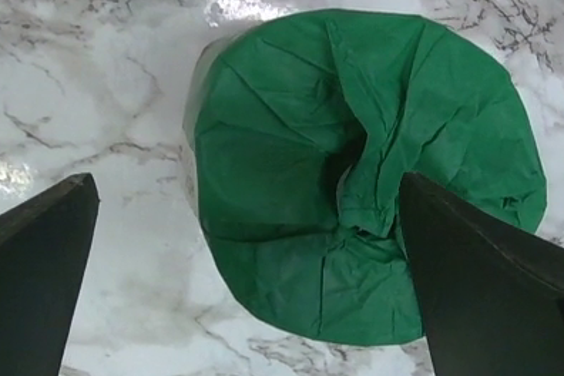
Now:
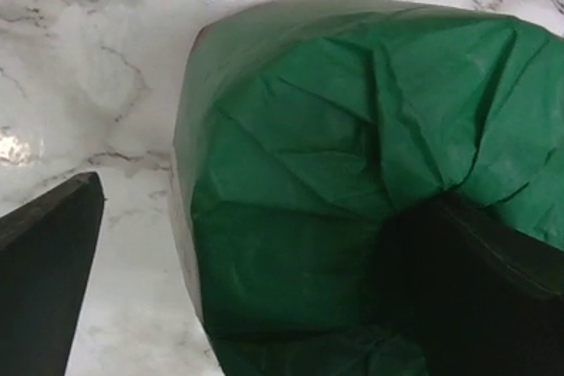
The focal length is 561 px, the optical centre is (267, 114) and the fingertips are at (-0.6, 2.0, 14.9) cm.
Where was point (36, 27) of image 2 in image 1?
[77, 40]
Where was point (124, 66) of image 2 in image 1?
[143, 73]
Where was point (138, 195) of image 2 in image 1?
[148, 180]
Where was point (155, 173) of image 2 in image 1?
[163, 161]
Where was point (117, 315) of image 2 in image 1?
[124, 281]
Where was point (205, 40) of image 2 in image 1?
[209, 54]
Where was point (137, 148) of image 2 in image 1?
[149, 140]
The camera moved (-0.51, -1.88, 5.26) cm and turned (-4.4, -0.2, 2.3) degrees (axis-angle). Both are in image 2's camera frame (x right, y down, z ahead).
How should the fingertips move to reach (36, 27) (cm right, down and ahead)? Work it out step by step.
In image 1: (77, 40)
Lens distortion: small
Without the rotation = (77, 40) rotated by (4.4, 0.2, -2.3) degrees = (73, 4)
Shift in x = 73 - 36 = 37 px
Pixels from centre = 73 - 267 = -194 px
Depth = (focal length * move right - pixels from centre * move ahead) / shift = (561 * (-0.51) - (-194) * 5.26) / 37 = (-286.11 - (-1020.44)) / 37 = 734.33 / 37 = 19.8 cm
Right of the camera = (x - centre x) * depth / focal length = (36 - 267) * 19.8 / 561 = -8.2 cm
Down from the camera = (y - centre y) * depth / focal length = (27 - 114) * 19.8 / 561 = -3.1 cm
From the fingertips = (right, down, depth) - fingertips = (-8.2, -3.1, 19.8) - (-0.6, 2.0, 14.9) = (-7.6, -5.1, 4.9) cm
Would the fingertips close on that exact spot? no
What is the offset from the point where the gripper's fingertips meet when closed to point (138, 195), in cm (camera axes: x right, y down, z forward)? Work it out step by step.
In image 1: (148, 180)
Lens distortion: small
Without the rotation = (148, 180) rotated by (4.4, 0.2, -2.3) degrees = (153, 141)
Shift in y = 141 - 195 = -54 px
Pixels from centre = 141 - 114 = 27 px
Depth = (focal length * move down - pixels from centre * move ahead) / shift = (561 * (-1.88) - 27 * 5.26) / (-54) = (-1054.68 - 142.02) / (-54) = -1196.7 / (-54) = 22.2 cm
Right of the camera = (x - centre x) * depth / focal length = (138 - 267) * 22.2 / 561 = -5.1 cm
Down from the camera = (y - centre y) * depth / focal length = (195 - 114) * 22.2 / 561 = 3.2 cm
From the fingertips = (right, down, depth) - fingertips = (-5.1, 3.2, 22.2) - (-0.6, 2.0, 14.9) = (-4.5, 1.2, 7.3) cm
Would the fingertips close on that exact spot? no
